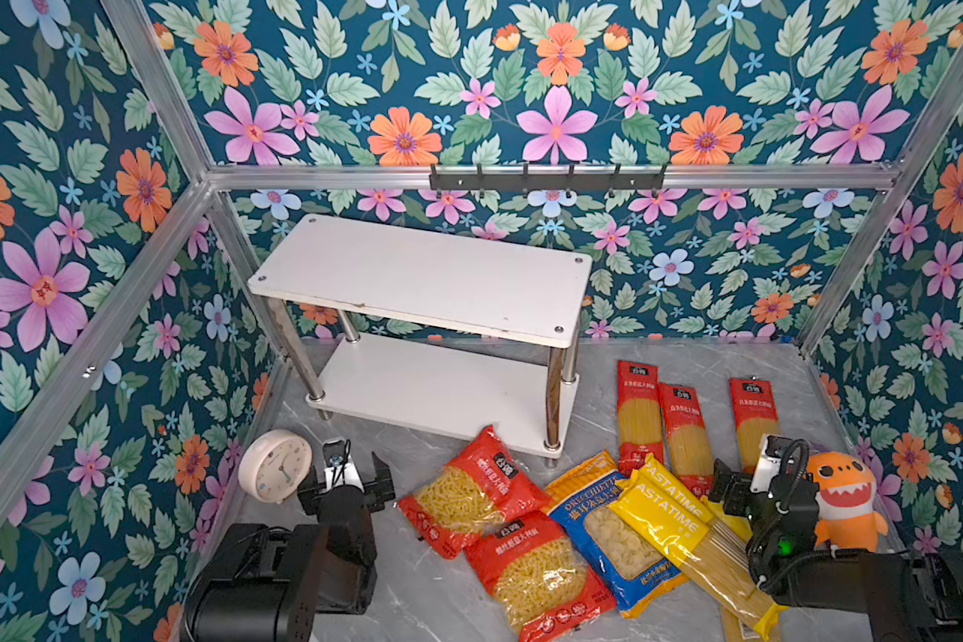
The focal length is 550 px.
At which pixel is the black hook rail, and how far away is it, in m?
(481, 180), 0.939 m
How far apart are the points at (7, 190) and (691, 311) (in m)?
1.128
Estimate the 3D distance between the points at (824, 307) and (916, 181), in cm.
29.3
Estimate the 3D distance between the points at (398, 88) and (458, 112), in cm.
9.7
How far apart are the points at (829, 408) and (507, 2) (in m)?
0.980
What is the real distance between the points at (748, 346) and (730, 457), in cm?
32.6
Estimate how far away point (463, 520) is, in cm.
91.9
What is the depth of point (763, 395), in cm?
111.1
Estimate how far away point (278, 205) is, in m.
1.009
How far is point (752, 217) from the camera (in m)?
1.029
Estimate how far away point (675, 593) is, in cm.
87.4
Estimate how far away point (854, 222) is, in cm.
103.2
